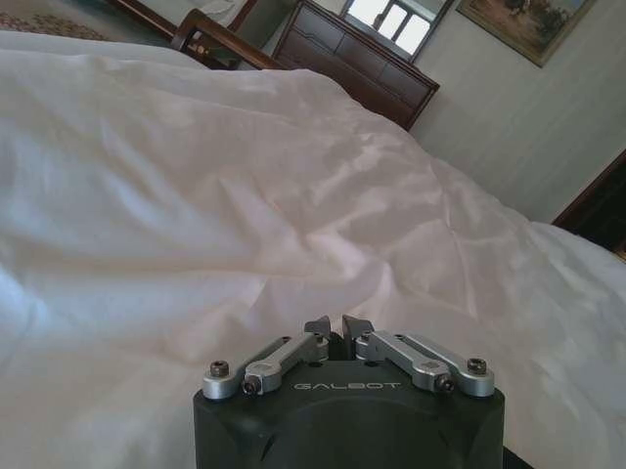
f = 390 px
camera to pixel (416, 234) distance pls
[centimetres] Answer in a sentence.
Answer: From the lens, pixel (416, 234) is about 51.0 cm away.
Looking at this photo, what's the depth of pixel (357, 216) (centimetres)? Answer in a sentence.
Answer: Pixel (357, 216) has a depth from the camera of 45.4 cm.
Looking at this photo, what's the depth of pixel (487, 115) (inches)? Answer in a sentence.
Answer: The depth of pixel (487, 115) is 123.7 in.
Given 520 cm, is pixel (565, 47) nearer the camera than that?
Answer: Yep
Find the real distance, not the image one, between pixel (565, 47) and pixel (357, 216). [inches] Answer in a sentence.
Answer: A straight line from pixel (565, 47) to pixel (357, 216) would be 131.8 in long.
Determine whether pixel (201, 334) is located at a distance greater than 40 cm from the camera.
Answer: Nope
